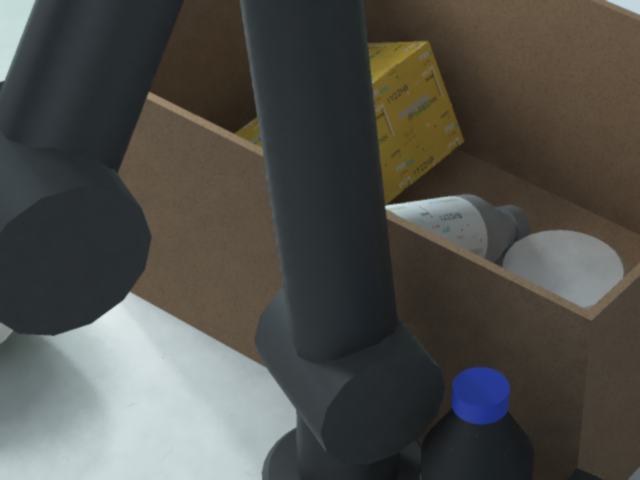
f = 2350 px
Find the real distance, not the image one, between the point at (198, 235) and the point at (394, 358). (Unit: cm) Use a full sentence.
The actual distance between the point at (198, 235) and the point at (394, 358) is close to 24 centimetres.
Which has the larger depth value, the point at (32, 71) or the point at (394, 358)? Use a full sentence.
Measured from the camera, the farther of the point at (32, 71) and the point at (394, 358) is the point at (394, 358).
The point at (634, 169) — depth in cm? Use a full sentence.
The point at (634, 169) sits 155 centimetres from the camera.
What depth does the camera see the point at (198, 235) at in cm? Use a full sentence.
In this image, the depth of the point at (198, 235) is roughly 146 centimetres.
